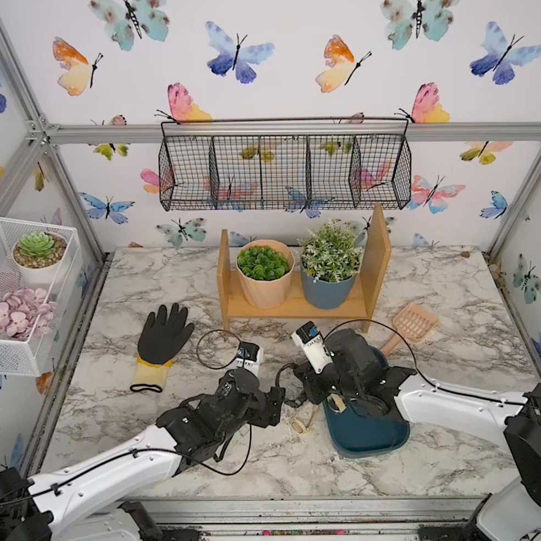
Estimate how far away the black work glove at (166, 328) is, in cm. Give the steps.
Actual size ≈ 12.8 cm
Edges: (141, 333), (192, 322)
Size in pixels = √((192 - 141)² + (333 - 322)²) = 52 px
Focal length ≈ 410 px
Depth = focal length · actual size / size in pixels = 410 · 12.8 / 52 = 100.9 cm
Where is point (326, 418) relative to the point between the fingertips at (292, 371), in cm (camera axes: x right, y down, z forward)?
6.9, 9.1, -2.3
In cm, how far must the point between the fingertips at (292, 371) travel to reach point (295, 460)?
18.3
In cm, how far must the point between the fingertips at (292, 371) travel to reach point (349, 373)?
20.0
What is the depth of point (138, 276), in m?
1.185
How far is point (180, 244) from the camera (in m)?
1.264
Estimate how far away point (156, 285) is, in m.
1.163
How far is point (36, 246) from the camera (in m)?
0.725
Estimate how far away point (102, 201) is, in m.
1.127
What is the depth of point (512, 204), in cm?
112.5
